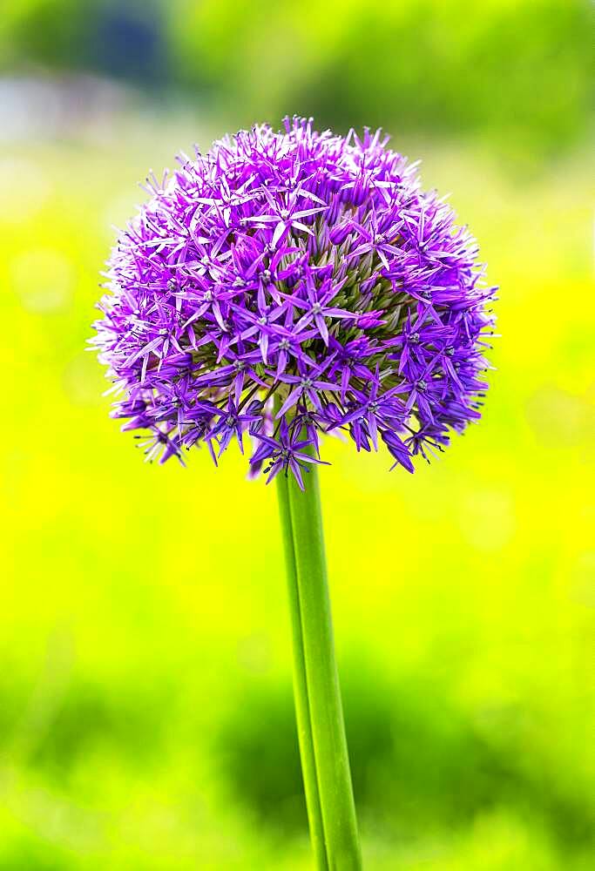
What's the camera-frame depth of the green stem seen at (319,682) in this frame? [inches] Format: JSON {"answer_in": 11.9}
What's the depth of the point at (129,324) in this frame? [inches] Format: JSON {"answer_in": 11.8}
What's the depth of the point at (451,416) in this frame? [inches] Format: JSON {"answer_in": 12.2}
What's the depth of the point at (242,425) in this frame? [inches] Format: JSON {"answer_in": 11.3}
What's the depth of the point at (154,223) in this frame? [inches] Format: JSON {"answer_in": 11.9}
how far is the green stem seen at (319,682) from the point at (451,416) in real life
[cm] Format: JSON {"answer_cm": 7.4}
